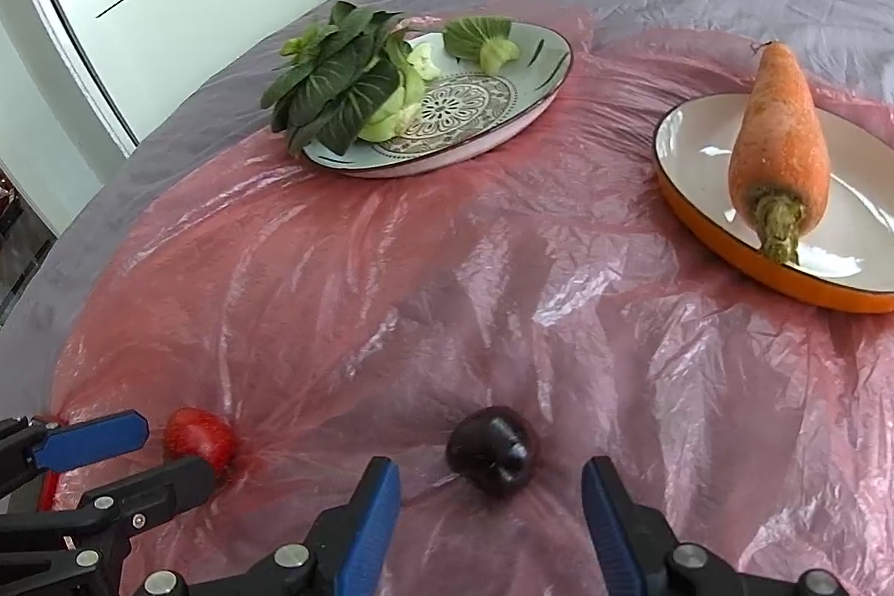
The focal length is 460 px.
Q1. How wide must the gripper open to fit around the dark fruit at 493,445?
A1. 27 millimetres

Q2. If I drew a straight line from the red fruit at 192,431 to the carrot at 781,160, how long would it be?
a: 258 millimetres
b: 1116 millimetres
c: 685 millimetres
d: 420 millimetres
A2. a

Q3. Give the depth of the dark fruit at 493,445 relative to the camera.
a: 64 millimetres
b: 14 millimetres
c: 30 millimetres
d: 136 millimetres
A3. d

